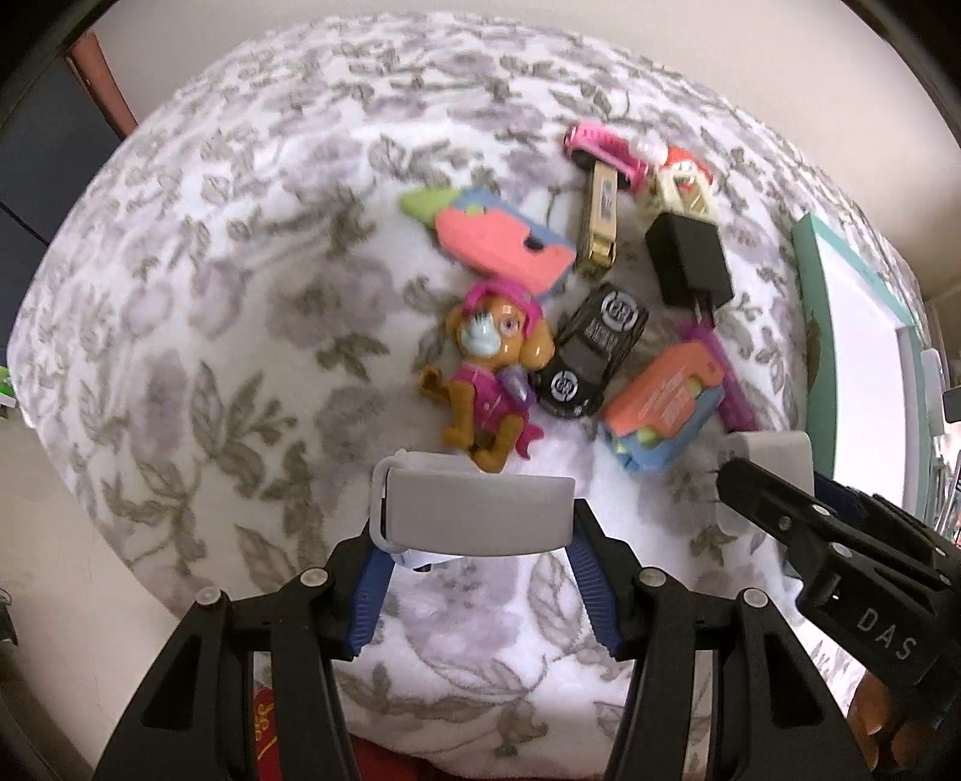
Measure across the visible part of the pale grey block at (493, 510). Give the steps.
Real size ≈ 5.2 cm
Edges: (369, 503), (572, 515)
Size in the image = sqrt((572 - 369)^2 + (515 - 503)^2) = 203 px
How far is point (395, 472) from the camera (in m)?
0.083
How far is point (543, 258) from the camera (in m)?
0.166
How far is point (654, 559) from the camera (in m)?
0.159
